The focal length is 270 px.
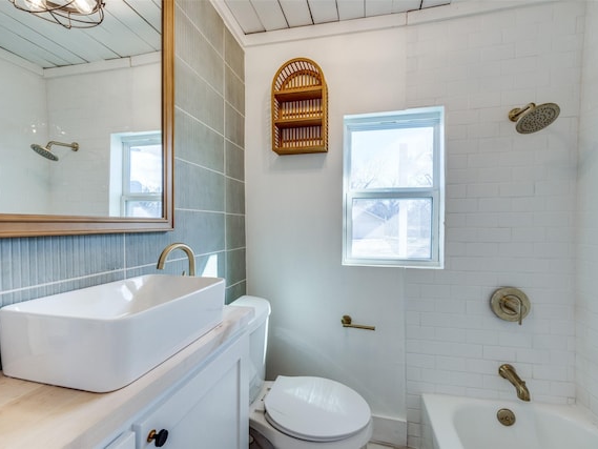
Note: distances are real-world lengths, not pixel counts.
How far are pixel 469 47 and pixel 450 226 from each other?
0.99 meters

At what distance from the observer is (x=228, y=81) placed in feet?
5.11

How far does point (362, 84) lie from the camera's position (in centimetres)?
158

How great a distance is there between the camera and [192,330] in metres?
0.71

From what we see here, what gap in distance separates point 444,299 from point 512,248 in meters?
0.45

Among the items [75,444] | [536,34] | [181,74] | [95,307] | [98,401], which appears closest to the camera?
[75,444]

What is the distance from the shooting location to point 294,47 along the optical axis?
1.67m

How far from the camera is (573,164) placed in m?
1.34

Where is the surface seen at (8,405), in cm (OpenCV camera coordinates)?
(-50, 31, 48)

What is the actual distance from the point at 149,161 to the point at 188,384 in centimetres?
76

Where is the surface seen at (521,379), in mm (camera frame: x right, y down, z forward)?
(1206, 834, 1408)

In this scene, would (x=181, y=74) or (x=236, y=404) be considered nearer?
(x=236, y=404)

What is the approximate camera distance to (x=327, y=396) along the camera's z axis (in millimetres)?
1246

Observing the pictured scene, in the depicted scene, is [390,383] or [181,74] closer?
[181,74]

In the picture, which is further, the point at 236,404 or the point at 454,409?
the point at 454,409

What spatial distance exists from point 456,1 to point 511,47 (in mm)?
385

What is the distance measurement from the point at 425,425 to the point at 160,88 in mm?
2083

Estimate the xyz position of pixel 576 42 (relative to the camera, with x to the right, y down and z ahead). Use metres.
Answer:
(1.42, -0.93, 1.32)

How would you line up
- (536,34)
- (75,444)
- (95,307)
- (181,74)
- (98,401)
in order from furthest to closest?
(536,34), (181,74), (95,307), (98,401), (75,444)

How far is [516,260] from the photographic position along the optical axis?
1.41 metres

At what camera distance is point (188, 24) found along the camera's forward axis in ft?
3.94

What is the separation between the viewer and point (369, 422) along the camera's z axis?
1.12m

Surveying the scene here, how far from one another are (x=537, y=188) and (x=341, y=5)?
1.45 metres
